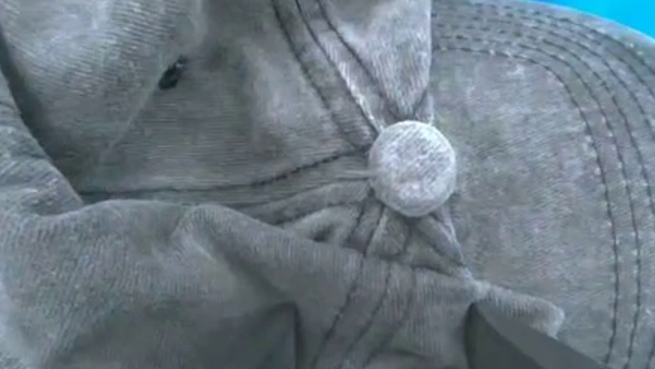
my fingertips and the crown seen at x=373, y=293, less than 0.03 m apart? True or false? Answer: True.
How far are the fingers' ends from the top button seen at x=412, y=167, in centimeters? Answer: roughly 3.5 cm
